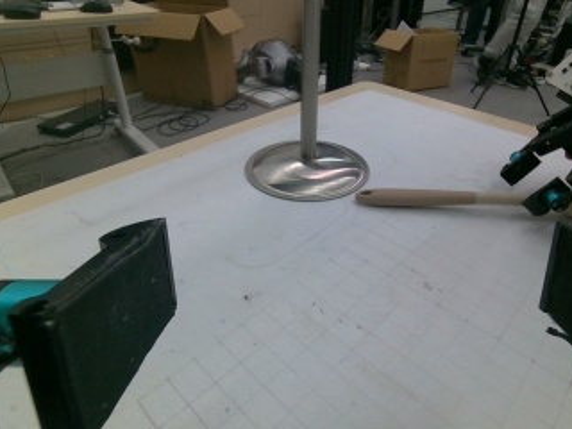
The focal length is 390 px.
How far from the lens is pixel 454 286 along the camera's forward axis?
310mm

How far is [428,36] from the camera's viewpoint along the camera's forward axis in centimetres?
252.9

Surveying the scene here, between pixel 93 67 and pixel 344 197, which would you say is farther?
pixel 93 67

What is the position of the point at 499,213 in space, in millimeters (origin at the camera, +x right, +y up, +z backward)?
(226, 1, -393)

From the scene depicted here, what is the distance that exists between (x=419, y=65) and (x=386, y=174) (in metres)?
2.505

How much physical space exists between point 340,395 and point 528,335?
0.148m

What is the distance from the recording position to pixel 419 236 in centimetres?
36.4

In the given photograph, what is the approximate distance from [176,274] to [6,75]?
5.897ft

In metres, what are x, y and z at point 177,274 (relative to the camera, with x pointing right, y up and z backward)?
(-0.089, -0.050, -0.331)

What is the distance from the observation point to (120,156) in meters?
1.893

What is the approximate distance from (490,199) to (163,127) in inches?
80.16

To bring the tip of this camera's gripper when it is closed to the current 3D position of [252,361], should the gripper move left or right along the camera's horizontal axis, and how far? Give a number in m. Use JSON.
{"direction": "left", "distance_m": 0.041}

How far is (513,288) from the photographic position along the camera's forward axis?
307 mm

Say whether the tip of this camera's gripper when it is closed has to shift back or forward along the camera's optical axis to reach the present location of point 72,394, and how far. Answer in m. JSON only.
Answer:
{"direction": "back", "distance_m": 0.055}

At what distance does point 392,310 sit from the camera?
29.2cm

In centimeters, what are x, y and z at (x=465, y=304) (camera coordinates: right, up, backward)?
(14.1, -7.1, -29.4)

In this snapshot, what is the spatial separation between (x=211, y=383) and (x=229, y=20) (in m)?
2.384

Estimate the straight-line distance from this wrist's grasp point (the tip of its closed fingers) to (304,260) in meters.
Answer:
0.232

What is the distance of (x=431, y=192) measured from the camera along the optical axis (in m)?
0.395

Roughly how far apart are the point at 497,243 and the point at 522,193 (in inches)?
3.10

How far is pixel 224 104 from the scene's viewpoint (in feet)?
8.115

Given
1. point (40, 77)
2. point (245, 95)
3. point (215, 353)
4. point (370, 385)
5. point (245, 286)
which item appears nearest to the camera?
point (370, 385)

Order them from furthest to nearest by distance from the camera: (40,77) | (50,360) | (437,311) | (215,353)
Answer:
1. (40,77)
2. (437,311)
3. (215,353)
4. (50,360)

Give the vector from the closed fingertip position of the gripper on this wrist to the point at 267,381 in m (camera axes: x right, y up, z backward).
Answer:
(-0.031, -0.099, -0.137)

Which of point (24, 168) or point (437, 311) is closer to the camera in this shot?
point (437, 311)

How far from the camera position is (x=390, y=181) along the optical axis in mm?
451

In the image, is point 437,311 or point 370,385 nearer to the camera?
point 370,385
